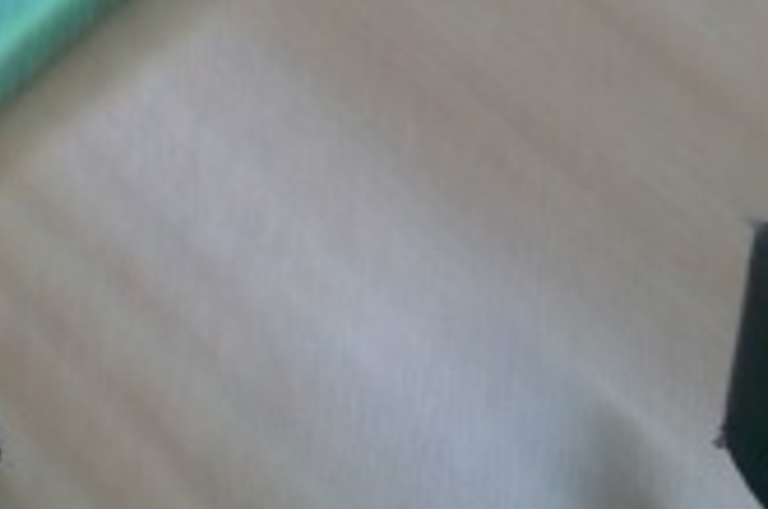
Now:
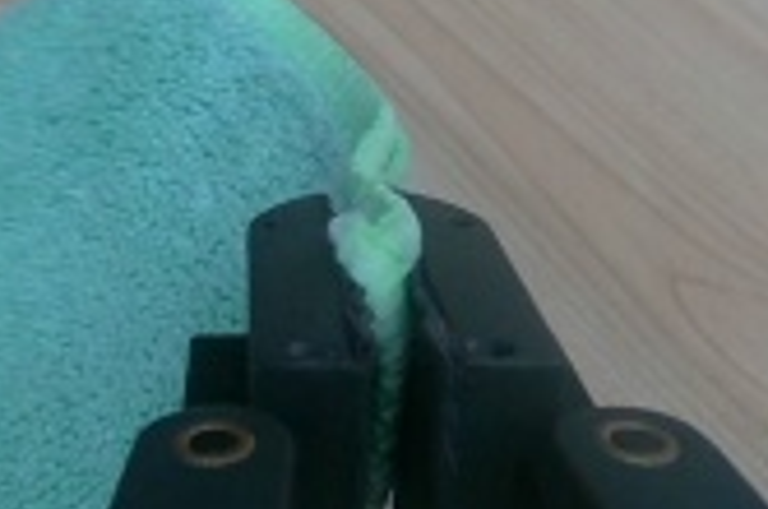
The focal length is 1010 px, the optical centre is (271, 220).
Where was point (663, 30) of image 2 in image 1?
out of view
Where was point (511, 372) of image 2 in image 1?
on the gripper
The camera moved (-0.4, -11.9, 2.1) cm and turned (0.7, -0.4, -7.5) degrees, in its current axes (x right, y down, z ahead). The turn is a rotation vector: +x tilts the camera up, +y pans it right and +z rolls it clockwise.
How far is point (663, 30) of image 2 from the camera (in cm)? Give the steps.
Match in image 1: out of view, so can't triangulate
Depth by eye ≈ 20.4 cm
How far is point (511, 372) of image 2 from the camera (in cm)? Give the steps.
Match in image 1: it moves with the camera, so can't triangulate
Depth by eye ≈ 7.4 cm
